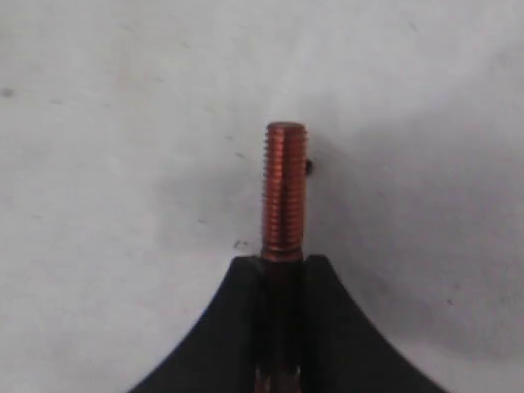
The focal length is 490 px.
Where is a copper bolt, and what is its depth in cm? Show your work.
Location: (283, 183)
Endpoints: (282, 261), (287, 123)
Size in pixels = √((287 − 282)² + (261 − 123)²) = 138 px
Actual size ≈ 2.8 cm
Distance from the camera = focal length × actual size ÷ size in pixels = 490 × 2.8 ÷ 138 = 9.9 cm
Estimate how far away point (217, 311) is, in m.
0.082
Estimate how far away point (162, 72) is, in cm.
12.1
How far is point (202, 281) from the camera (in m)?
0.137
